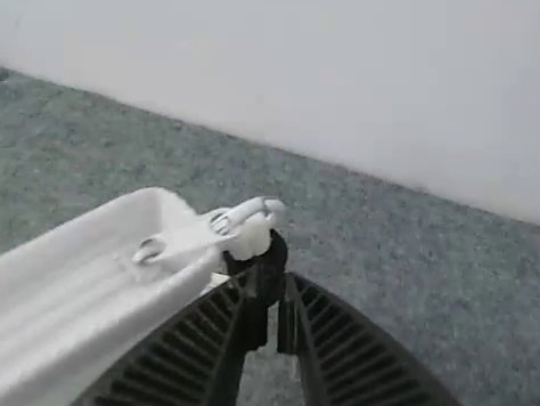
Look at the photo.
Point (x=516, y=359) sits 318 millimeters from the camera.
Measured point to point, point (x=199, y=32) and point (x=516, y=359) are 318 millimeters apart.
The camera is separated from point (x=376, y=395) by 85 millimeters.
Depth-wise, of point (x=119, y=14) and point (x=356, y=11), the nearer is point (x=356, y=11).
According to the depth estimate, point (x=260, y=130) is 436 millimeters from the camera.
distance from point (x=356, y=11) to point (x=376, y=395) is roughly 302 millimeters
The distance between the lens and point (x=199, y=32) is 392 millimeters.
